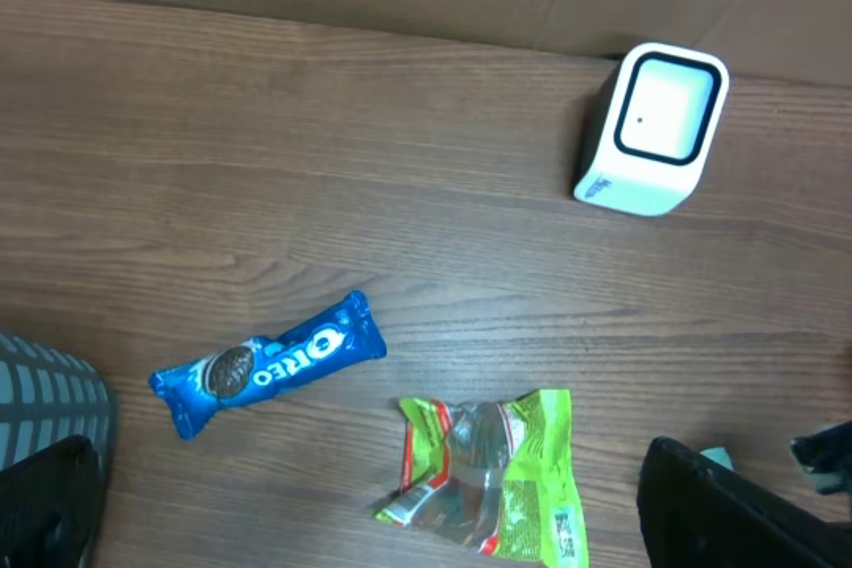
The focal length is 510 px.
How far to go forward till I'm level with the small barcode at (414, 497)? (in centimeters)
Still 21.6 centimeters.

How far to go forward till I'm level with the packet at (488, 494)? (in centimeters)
Still 20.7 centimeters.

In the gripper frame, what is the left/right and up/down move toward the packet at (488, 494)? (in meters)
In the gripper's own frame, pointing the fingers straight at the packet at (488, 494) calls for a shift of 0.095 meters right and 0.240 meters down.

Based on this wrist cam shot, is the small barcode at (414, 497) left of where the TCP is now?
No.

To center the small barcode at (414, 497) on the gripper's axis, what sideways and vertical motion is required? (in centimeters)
Move the gripper 4.0 centimeters right and 25.4 centimeters down.

